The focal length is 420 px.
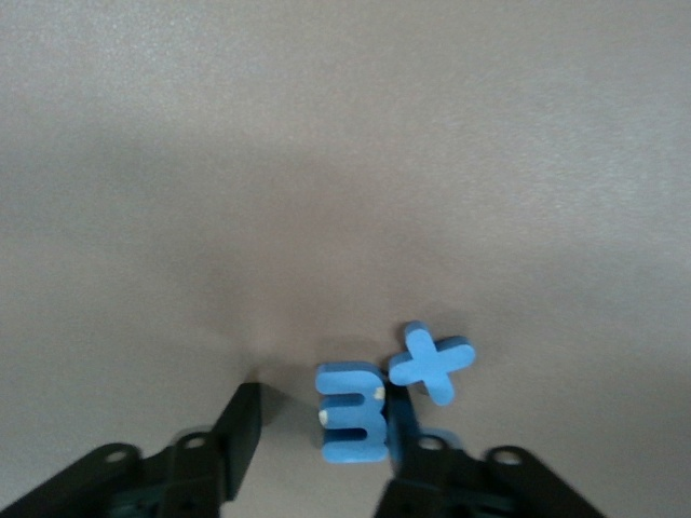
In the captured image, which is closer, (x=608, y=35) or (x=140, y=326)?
(x=608, y=35)

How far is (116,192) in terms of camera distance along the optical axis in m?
0.140

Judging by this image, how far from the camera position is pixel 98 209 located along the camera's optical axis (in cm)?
14.1

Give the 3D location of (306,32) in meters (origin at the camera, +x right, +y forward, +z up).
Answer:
(-0.013, 0.128, 0.071)

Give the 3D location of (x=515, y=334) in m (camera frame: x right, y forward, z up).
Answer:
(0.059, 0.148, -0.025)

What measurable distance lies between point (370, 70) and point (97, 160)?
0.309 ft

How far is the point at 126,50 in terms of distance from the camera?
130 millimetres

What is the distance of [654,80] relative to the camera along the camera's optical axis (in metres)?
0.129

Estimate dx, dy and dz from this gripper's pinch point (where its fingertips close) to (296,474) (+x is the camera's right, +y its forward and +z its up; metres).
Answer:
(-0.010, -0.003, -0.019)

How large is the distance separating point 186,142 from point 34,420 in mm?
122

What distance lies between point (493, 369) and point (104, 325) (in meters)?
0.141

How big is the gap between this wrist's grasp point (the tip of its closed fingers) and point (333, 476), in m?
0.021

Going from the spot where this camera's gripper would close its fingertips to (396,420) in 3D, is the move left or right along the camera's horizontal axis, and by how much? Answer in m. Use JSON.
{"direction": "right", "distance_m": 0.025}

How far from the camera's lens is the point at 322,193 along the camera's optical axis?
0.455ft

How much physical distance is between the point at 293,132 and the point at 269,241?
1.44 inches

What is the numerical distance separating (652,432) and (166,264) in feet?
0.615

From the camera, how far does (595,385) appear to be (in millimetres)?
151

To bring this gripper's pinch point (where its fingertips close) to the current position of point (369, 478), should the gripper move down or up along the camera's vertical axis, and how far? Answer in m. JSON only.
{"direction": "down", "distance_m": 0.021}

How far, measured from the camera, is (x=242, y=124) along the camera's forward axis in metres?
0.134

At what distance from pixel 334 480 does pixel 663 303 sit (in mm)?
136

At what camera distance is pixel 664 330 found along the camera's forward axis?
5.76 inches

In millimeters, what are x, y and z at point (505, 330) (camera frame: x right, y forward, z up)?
(55, 147, -24)

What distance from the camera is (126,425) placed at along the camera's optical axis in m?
0.158
